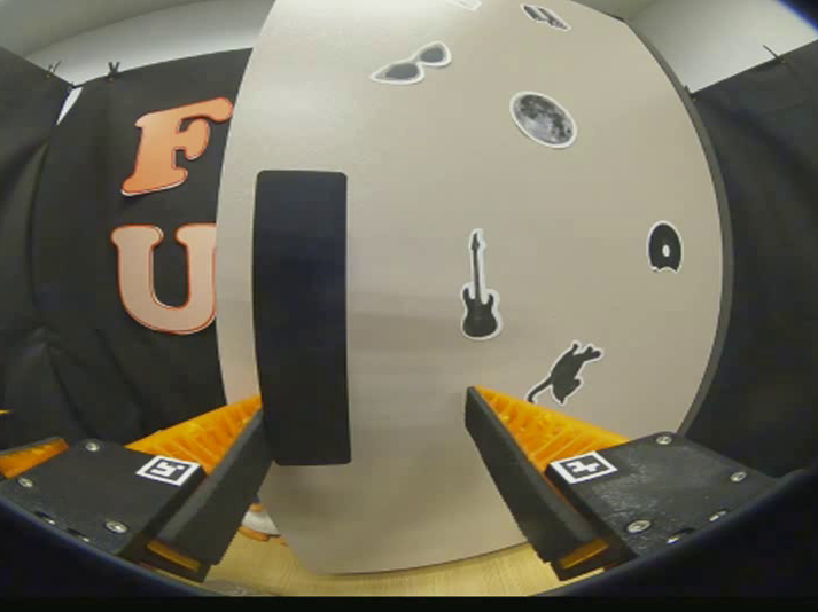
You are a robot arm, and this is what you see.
1. open gripper how much for the black handle? Use cm. A rough figure will do. Number only.
3
2. Work out how far the black handle is from the camera's viewpoint. Use cm. A rough figure will do. Number only.
12
